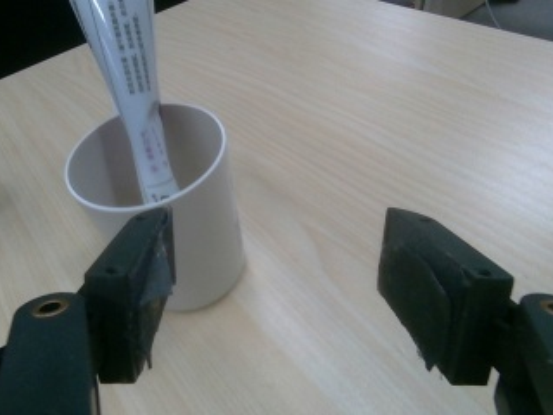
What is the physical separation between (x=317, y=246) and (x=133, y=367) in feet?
0.619

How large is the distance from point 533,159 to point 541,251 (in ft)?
0.275

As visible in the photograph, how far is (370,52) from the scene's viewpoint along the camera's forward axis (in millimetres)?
408

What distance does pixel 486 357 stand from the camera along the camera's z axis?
7.4 centimetres

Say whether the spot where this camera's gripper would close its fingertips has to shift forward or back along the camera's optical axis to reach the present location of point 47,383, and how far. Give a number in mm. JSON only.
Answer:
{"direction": "back", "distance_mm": 65}

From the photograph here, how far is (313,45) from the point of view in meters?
0.427

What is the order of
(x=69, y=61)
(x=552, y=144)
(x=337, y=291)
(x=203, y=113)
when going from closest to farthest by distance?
(x=203, y=113)
(x=337, y=291)
(x=552, y=144)
(x=69, y=61)

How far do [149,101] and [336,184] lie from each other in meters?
0.161

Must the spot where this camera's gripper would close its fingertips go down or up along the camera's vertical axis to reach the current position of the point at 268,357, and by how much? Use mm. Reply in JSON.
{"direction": "down", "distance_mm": 72}

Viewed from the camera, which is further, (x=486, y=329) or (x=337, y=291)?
(x=337, y=291)

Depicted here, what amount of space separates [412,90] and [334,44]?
12.0 cm

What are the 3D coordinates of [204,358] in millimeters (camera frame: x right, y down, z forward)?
(-40, 83, 203)

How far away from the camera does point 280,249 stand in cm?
24.8

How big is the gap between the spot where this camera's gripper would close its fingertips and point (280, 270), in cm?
12.9

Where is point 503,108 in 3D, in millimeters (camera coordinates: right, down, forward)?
(189, -83, 330)

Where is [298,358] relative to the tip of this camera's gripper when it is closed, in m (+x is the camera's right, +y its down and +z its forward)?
(0.013, 0.072, 0.089)

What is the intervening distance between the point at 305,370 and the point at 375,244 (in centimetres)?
9.3

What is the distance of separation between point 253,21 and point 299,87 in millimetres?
170

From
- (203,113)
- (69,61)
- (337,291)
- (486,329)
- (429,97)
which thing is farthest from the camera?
(69,61)

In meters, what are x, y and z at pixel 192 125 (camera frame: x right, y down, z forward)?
(-0.045, -0.044, 0.197)

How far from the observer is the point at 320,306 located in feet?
0.725

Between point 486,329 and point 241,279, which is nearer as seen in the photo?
point 486,329

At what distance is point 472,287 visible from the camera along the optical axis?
0.070 meters

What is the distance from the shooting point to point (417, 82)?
1.199 feet

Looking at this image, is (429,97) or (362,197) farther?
(429,97)

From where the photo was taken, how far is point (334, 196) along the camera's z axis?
27.7 centimetres

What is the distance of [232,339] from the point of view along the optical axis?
0.210 m
